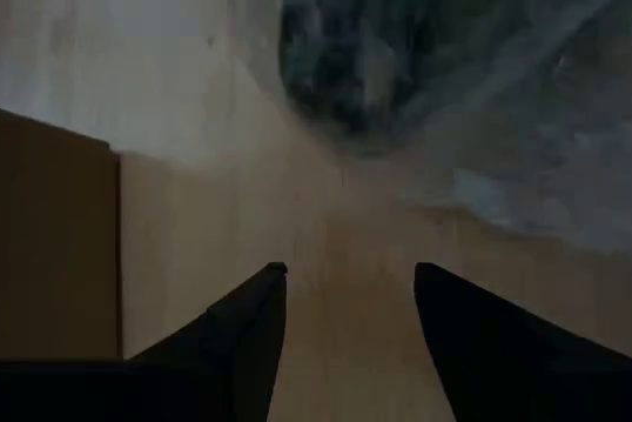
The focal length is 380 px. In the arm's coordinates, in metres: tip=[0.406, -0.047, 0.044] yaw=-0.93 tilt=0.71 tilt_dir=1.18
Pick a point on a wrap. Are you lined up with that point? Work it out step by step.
Wrap: pixel (499, 128)
Where the gripper would land if lowered vertically: (381, 286)
Gap right in the image ≈ 0.046 m
Gap up in the image ≈ 0.052 m
Image right, in the arm's axes = (cos(yaw), sin(yaw)) = (cos(-0.93), sin(-0.93)) = (0.598, -0.802)
Image up, in the arm's axes = (-sin(yaw), cos(yaw)) = (0.802, 0.598)
Move = gap right × image right + gap up × image up = 0.046 × (0.598, -0.802) + 0.052 × (0.802, 0.598) = (0.069, -0.006) m
Goal = tip + move = (0.406, -0.047) + (0.069, -0.006) = (0.475, -0.053) m
Distance to move = √(0.069² + (-0.006)²) = 0.069 m
Lined up (within 0.02 m)? 0.069 ≥ 0.02, so no
